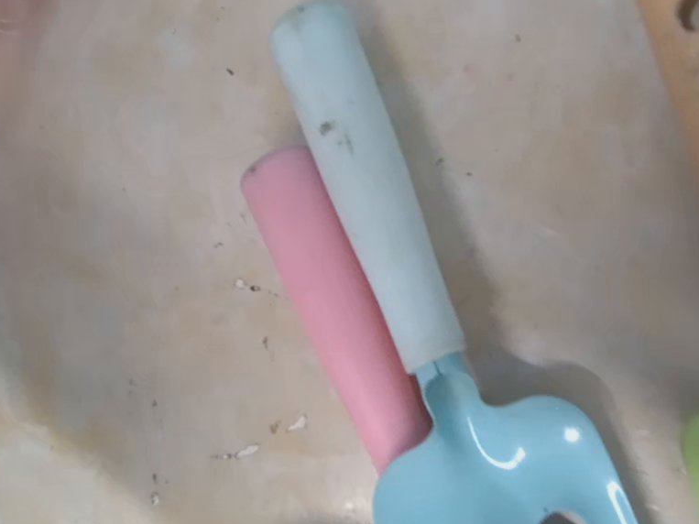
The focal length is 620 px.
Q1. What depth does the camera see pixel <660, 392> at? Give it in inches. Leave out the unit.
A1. 5.8

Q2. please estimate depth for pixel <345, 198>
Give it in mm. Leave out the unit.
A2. 166

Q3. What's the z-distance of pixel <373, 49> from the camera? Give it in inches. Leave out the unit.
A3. 7.4

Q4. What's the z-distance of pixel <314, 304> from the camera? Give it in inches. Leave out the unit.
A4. 6.8

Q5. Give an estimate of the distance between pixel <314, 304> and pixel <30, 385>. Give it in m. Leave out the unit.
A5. 0.145

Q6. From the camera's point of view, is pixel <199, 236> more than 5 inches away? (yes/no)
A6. yes

